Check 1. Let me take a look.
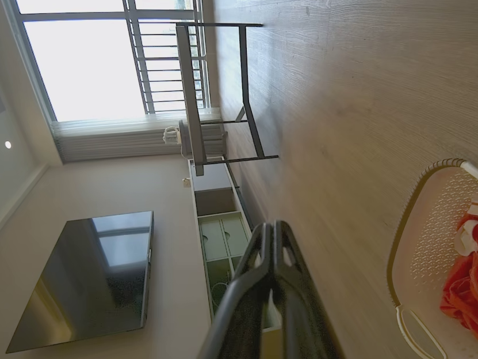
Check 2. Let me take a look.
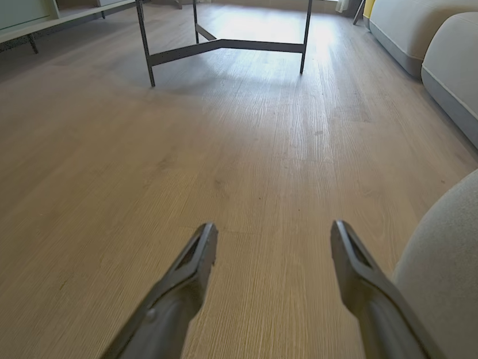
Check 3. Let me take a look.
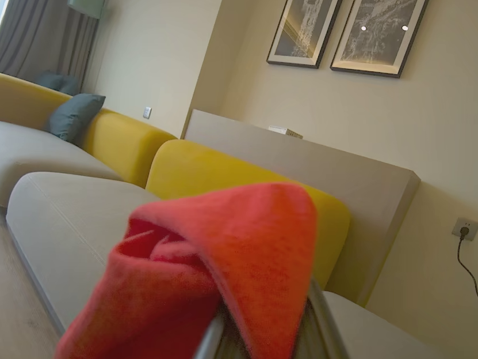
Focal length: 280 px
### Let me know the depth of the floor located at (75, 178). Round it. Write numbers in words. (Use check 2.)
seventy-five centimetres

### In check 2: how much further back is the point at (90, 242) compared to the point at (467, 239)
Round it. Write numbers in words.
thirty-seven centimetres

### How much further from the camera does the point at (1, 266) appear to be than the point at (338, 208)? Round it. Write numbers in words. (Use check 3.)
sixteen centimetres

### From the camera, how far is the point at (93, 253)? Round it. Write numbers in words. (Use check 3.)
seventy-five centimetres

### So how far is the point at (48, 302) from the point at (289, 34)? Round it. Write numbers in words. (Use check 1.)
two hundred nine centimetres

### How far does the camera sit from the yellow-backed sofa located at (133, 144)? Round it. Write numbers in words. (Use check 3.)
one hundred seventy-one centimetres

